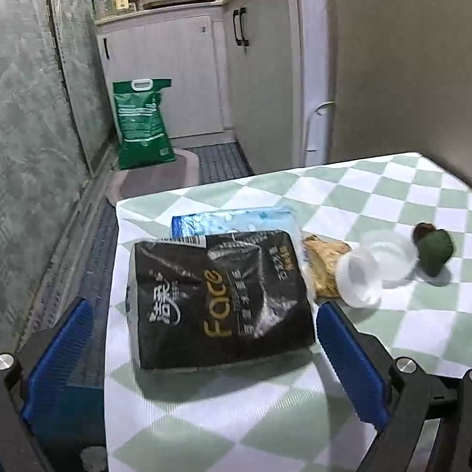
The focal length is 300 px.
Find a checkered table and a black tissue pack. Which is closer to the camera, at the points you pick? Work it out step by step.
Checkered table: pixel (373, 200), depth ≈ 20.6 cm
Black tissue pack: pixel (222, 298), depth ≈ 11.3 cm
Depths: 11.3 < 20.6
Closer to the camera: black tissue pack
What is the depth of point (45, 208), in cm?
69.8
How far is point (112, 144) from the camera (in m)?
1.378
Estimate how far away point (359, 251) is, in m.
0.144
